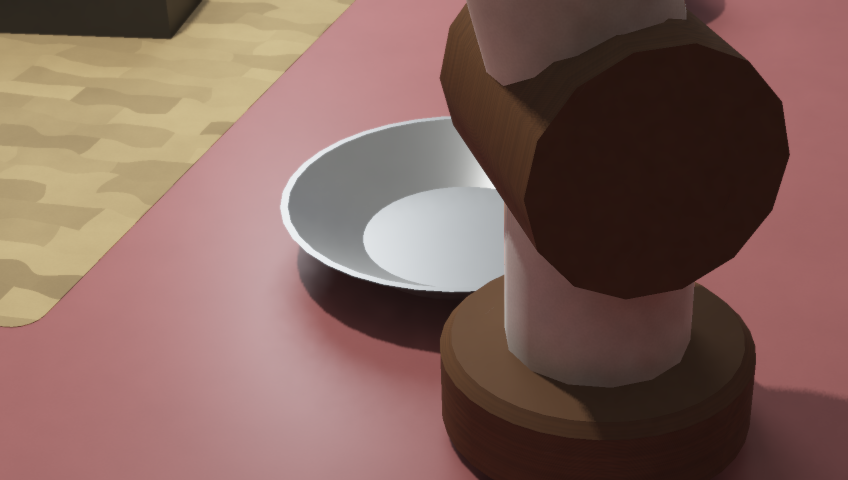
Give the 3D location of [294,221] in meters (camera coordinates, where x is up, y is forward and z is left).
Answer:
(0.008, 0.605, 0.053)

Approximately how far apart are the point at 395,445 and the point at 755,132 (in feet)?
0.559

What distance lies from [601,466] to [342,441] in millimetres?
98

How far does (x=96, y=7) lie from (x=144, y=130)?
13.5cm

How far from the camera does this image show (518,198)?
425 mm

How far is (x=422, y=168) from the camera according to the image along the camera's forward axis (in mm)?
669

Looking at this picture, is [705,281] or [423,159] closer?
[705,281]

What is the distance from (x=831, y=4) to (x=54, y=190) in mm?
457

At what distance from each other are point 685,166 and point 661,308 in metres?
0.061

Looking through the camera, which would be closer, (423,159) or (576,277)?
(576,277)

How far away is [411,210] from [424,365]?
0.113 metres

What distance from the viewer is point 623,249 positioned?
43.5 cm

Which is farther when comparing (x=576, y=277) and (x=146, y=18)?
(x=146, y=18)

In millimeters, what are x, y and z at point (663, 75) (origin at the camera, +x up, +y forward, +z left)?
(46, 409, -67)

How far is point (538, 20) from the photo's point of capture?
0.413m

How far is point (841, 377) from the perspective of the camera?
0.537 m

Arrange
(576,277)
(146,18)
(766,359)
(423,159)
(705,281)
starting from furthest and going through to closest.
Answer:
(146,18)
(423,159)
(705,281)
(766,359)
(576,277)

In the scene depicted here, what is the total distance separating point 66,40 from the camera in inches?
33.11

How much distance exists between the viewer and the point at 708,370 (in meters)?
0.484

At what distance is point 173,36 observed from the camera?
2.760 ft

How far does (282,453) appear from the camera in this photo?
509mm

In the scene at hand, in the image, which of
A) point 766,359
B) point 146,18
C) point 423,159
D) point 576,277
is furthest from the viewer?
point 146,18

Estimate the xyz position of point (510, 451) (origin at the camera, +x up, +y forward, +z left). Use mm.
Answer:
(-69, 475, -28)
